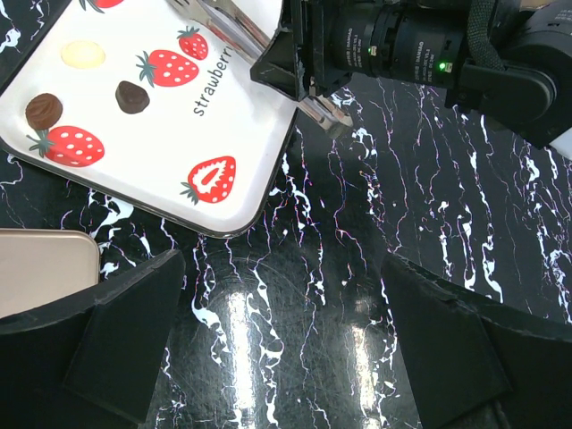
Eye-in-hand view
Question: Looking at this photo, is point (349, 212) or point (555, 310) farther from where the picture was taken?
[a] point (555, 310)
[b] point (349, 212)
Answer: a

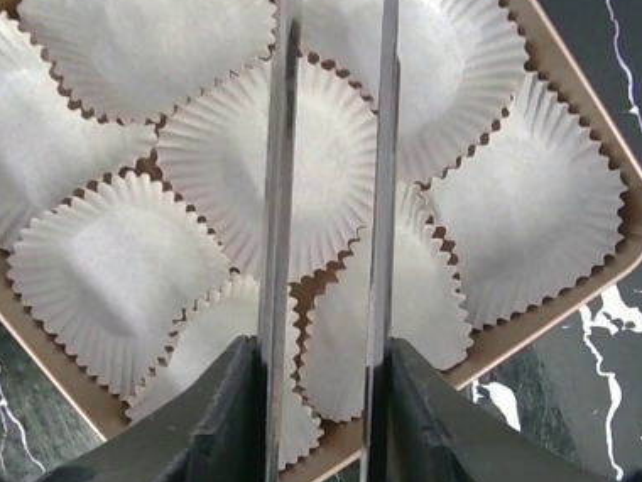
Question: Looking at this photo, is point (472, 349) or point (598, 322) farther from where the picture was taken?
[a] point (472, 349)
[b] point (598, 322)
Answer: b

